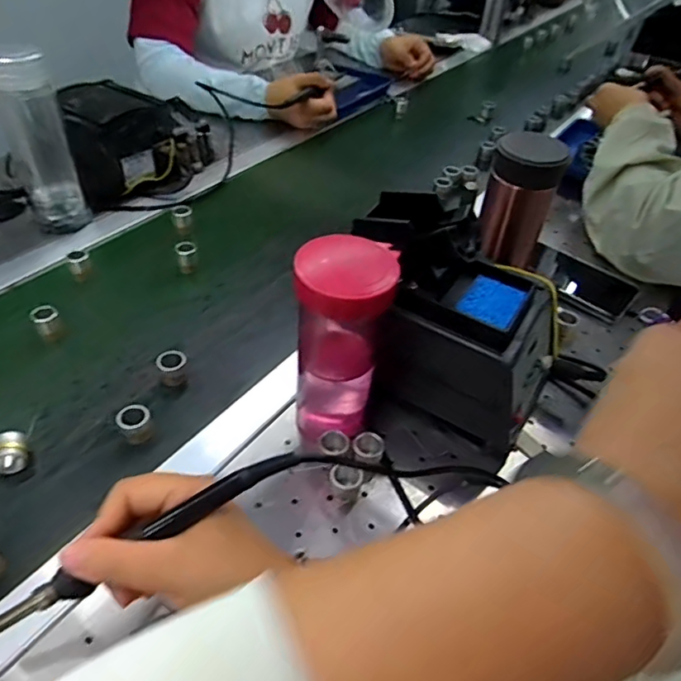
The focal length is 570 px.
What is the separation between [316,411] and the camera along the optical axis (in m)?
0.48

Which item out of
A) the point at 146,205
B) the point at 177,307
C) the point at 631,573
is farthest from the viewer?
the point at 146,205

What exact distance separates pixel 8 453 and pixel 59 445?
1.57 inches

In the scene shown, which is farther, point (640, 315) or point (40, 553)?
point (640, 315)

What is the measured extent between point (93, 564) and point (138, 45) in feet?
3.60

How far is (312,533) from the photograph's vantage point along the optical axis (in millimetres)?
426

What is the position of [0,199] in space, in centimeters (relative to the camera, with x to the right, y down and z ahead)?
(-44.1, -18.3, 73.4)

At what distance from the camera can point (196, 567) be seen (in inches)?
12.03

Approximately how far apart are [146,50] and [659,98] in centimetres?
97.4

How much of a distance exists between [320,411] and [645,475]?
12.70 inches

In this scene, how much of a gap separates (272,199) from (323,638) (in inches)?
27.47

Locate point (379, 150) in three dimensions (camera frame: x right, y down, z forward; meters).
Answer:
(0.066, -0.319, 0.953)

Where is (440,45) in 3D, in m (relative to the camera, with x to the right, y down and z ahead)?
(0.417, -1.225, 2.354)

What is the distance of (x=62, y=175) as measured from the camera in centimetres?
69.2

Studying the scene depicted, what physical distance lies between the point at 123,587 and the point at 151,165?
25.10 inches

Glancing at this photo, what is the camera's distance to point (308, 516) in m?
0.43

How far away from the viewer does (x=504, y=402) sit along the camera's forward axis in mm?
450

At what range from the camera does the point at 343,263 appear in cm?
37.7

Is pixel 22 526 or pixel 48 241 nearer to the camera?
pixel 22 526

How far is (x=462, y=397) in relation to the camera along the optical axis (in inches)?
18.63

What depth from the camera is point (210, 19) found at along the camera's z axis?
1.20 meters

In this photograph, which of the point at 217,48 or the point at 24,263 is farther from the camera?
the point at 217,48

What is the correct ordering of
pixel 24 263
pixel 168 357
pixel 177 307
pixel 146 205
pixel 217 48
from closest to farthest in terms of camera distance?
pixel 168 357 → pixel 177 307 → pixel 24 263 → pixel 146 205 → pixel 217 48
